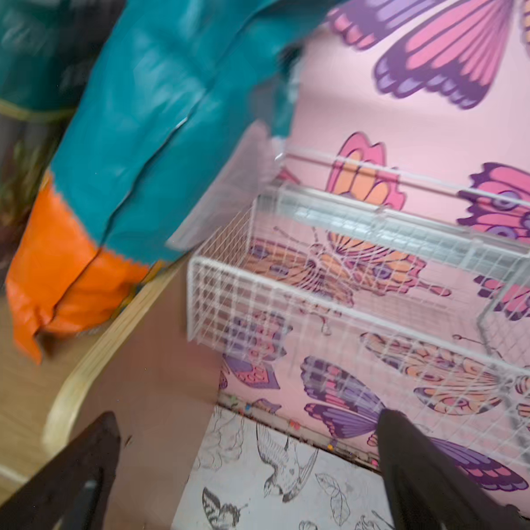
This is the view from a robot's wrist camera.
[INFO] Wrist-cam up/down from the gripper's centerline toward the fertilizer bag seen at x=154, y=138: up
[INFO] the fertilizer bag seen at x=154, y=138 left or right of hand: left
[INFO] the fertilizer bag seen at x=154, y=138 depth along approach from the gripper tips: 69 millimeters
